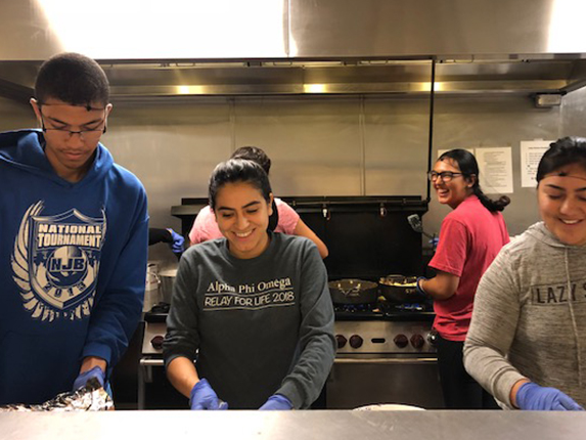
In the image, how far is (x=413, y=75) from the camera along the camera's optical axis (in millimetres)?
2708

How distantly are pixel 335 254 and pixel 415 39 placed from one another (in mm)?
1398

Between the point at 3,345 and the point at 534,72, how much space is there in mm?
2929

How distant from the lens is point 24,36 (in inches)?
69.9

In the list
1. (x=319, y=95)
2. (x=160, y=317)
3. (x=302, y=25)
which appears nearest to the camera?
(x=302, y=25)

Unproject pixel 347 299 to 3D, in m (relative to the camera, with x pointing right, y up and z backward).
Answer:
(0.28, -0.41, -2.27)

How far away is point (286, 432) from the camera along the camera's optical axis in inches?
19.3

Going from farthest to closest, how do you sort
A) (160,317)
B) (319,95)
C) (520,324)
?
(319,95) > (160,317) > (520,324)

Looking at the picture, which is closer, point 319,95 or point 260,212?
point 260,212

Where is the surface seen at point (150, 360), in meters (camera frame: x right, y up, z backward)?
(-0.71, -0.71, -2.26)

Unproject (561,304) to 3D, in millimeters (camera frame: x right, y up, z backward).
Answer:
(637, -200, -1022)

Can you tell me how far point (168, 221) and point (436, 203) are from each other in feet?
5.70

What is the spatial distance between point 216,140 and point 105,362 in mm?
1987

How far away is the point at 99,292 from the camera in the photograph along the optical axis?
1.22 metres

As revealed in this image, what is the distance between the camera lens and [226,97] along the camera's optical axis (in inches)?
113

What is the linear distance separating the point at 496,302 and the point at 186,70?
7.46ft

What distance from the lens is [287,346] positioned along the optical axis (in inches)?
46.5

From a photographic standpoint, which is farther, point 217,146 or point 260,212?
point 217,146

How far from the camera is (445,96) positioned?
2808 mm

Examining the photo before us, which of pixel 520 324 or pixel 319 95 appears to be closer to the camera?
pixel 520 324

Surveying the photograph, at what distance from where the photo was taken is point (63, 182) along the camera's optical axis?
1142 mm

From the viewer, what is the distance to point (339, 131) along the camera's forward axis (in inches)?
113

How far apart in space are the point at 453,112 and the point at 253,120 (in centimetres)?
130
